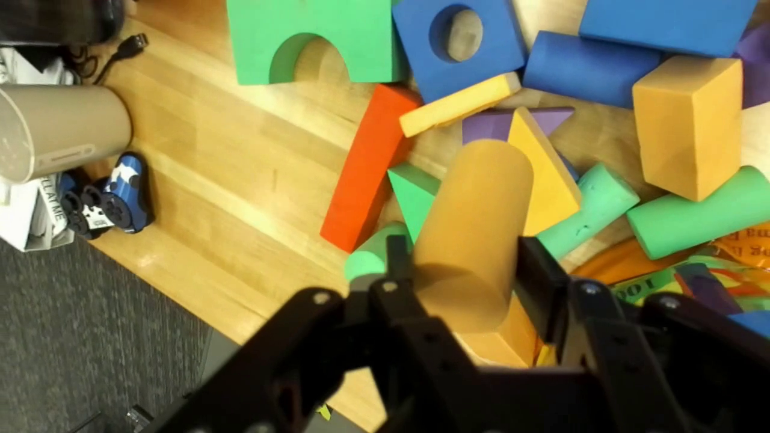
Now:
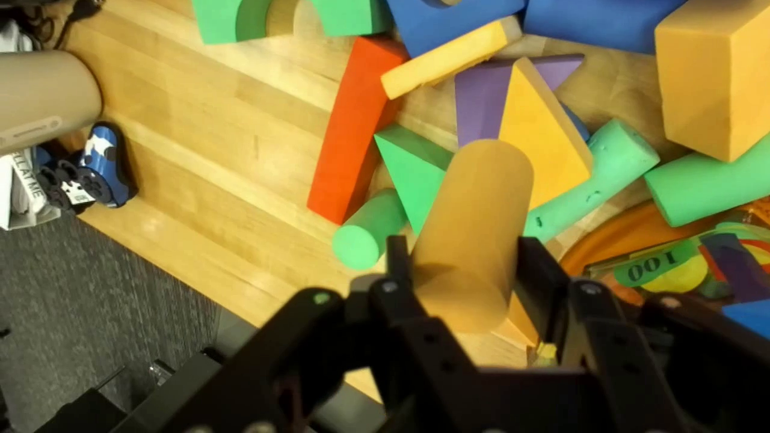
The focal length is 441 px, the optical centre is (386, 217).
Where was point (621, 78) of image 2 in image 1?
[605, 129]
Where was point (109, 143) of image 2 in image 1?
[135, 171]
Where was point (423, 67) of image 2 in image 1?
[436, 111]
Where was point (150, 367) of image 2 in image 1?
[128, 413]
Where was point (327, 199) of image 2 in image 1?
[339, 228]
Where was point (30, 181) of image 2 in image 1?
[54, 205]
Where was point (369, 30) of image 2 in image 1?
[389, 78]
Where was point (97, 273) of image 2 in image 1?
[82, 310]
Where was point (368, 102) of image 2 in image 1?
[384, 141]
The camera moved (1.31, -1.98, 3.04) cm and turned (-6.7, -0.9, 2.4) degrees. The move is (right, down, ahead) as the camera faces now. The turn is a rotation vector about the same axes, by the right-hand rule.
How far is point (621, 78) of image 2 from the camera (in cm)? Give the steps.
Same point in image 1: (605, 129)
Lens distortion: small
Without the rotation = (605, 129) rotated by (6.7, 0.9, -2.4) degrees = (616, 63)
Parallax in y = 63 - 78 = -15 px
Pixels from centre = 63 - 217 = -154 px
Depth = (focal length * move down - pixels from centre * move ahead) / parallax = (441 * (-1.98) - (-154) * 3.04) / (-15) = (-873.18 - (-468.16)) / (-15) = -405.02 / (-15) = 27.0 cm
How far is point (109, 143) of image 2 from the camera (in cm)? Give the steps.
Same point in image 1: (135, 171)
Lens distortion: small
Without the rotation = (135, 171) rotated by (6.7, 0.9, -2.4) degrees = (137, 129)
Parallax in x = 137 - 109 = 28 px
Pixels from centre = 137 - 386 = -249 px
Depth = (focal length * move right - pixels from centre * move ahead) / parallax = (441 * 1.31 - (-249) * 3.04) / 28 = (577.71 - (-756.96)) / 28 = 1334.67 / 28 = 47.7 cm
